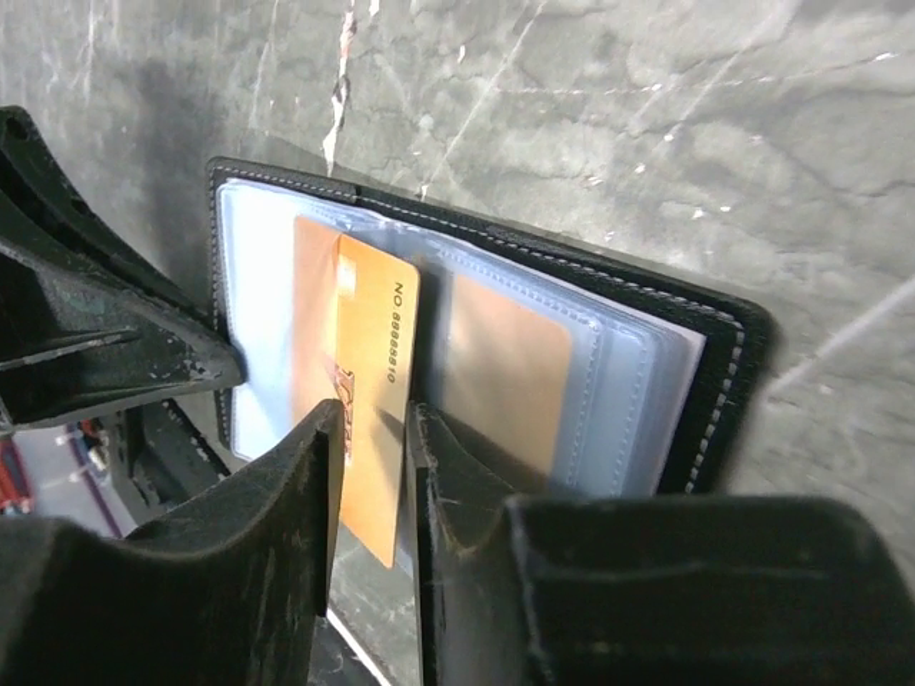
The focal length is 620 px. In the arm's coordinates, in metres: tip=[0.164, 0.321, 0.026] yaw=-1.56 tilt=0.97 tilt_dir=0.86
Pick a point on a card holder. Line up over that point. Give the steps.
Card holder: at (659, 339)
Where the gripper would land: (398, 409)
Gap right in the picture: about 0.061 m
Gap up in the picture: about 0.031 m
Picture right, in the arm's axes = (cos(yaw), sin(yaw)) = (cos(-1.56), sin(-1.56)) = (0.011, -1.000)
Picture up, in the arm's axes = (-sin(yaw), cos(yaw)) = (1.000, 0.011)
Move = gap right * picture right + gap up * picture up = 0.061 * (0.011, -1.000) + 0.031 * (1.000, 0.011) = (0.032, -0.061) m
Goal = tip + move = (0.164, 0.321) + (0.032, -0.061) = (0.196, 0.260) m
Distance to move = sqrt(0.032^2 + (-0.061)^2) = 0.069 m
Lined up already (within 0.02 m)? 0.069 >= 0.02, so no
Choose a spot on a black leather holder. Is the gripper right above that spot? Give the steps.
Black leather holder: at (719, 315)
Where the gripper would land: (398, 409)
Gap right in the picture: about 0.068 m
Gap up in the picture: about 0.036 m
Picture right, in the arm's axes = (cos(yaw), sin(yaw)) = (cos(-1.56), sin(-1.56)) = (0.011, -1.000)
Picture up, in the arm's axes = (-sin(yaw), cos(yaw)) = (1.000, 0.011)
Move = gap right * picture right + gap up * picture up = 0.068 * (0.011, -1.000) + 0.036 * (1.000, 0.011) = (0.037, -0.068) m
Goal = tip + move = (0.164, 0.321) + (0.037, -0.068) = (0.201, 0.253) m
Distance to move = sqrt(0.037^2 + (-0.068)^2) = 0.077 m
Lined up (within 0.02 m)? 0.077 >= 0.02, so no
